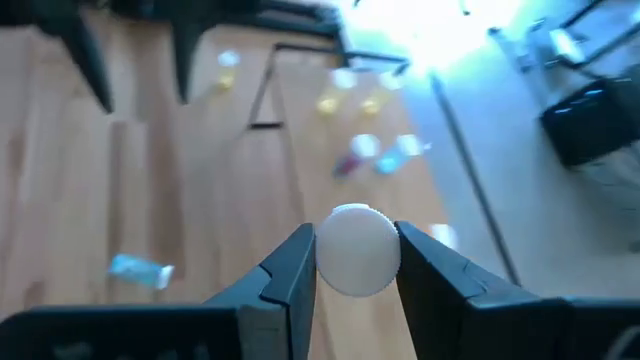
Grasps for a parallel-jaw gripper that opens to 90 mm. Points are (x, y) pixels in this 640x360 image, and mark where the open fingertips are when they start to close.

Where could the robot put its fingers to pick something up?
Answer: [[382, 142], [407, 172]]

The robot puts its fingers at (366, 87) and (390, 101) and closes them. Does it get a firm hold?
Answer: Yes

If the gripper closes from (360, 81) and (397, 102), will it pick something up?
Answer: Yes

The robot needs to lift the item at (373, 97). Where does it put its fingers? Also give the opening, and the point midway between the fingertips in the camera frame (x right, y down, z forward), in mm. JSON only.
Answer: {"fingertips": [[365, 83], [392, 100]], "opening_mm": 44, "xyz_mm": [71, -118, 432]}

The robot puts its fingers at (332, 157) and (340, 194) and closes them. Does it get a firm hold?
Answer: No

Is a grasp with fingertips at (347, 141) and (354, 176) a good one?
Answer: Yes

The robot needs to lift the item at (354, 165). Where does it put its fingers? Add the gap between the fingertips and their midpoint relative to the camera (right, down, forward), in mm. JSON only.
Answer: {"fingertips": [[337, 143], [368, 173]], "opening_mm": 47, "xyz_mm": [29, -25, 360]}

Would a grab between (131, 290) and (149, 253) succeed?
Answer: Yes

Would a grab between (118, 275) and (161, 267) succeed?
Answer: No

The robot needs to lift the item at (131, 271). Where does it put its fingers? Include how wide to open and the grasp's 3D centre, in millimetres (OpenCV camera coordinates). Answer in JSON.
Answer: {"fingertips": [[138, 290], [153, 256]], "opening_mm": 42, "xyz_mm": [-218, 112, 390]}

